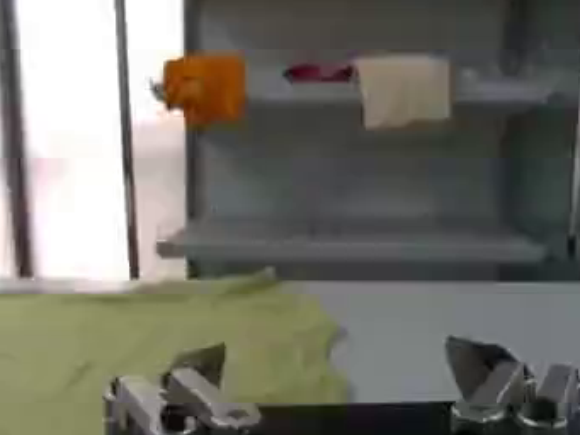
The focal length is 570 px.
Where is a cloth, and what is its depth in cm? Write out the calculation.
Pixel: (405, 82)
Opposite edges: (361, 94), (449, 83)
Size in pixels = sqrt((449 - 361)^2 + (94 - 83)^2) = 89 px
Physical size: about 19.2 cm
Distance from the camera = focal length * physical size / size in pixels = 570 * 19.2 / 89 = 123.0 cm
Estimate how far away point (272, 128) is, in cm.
161.5
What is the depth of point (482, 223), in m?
1.519
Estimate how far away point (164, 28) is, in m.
1.791
